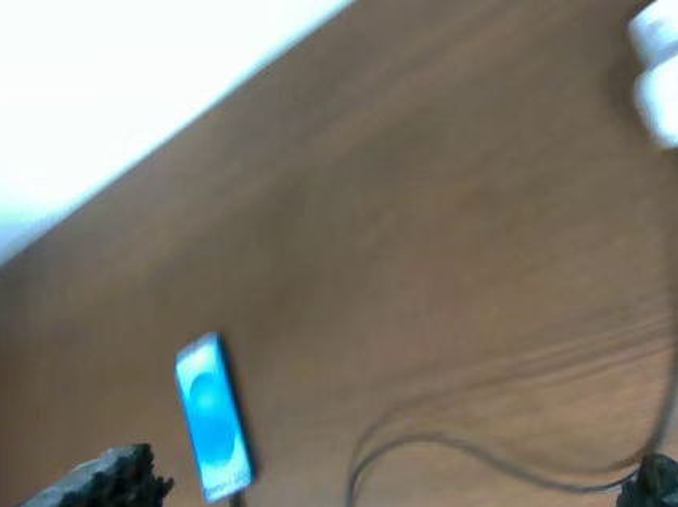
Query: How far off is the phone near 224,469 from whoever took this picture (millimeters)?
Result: 524 mm
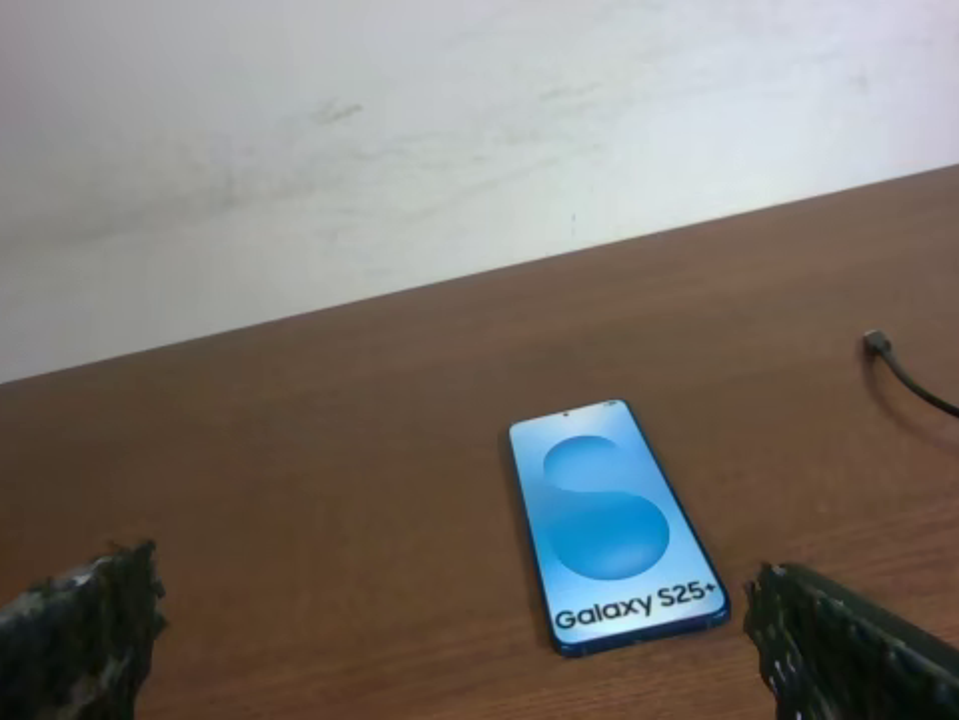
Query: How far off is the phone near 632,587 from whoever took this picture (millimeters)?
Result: 279 mm
